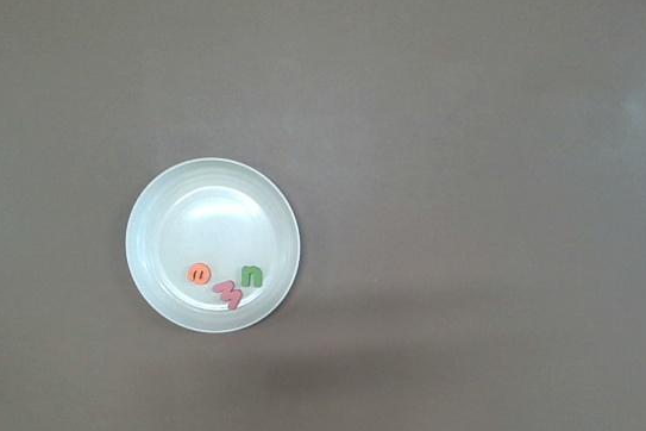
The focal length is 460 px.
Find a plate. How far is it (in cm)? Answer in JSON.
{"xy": [212, 229], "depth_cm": 53.7}
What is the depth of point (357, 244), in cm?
54.3
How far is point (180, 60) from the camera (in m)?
0.515
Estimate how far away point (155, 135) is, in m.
0.527
